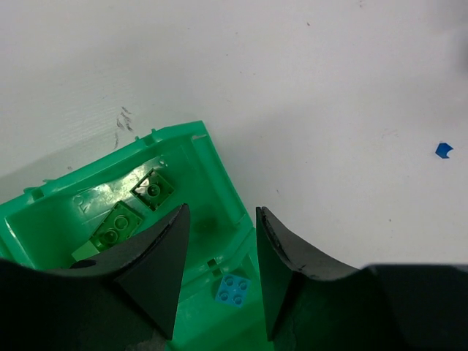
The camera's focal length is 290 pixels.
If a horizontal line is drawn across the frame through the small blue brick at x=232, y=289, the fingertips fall above it.
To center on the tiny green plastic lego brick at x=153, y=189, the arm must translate left.
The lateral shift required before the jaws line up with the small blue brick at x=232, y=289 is 0.6 cm right.
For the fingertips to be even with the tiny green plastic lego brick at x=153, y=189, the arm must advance 9.0 cm.
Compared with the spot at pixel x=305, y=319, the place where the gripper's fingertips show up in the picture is higher.
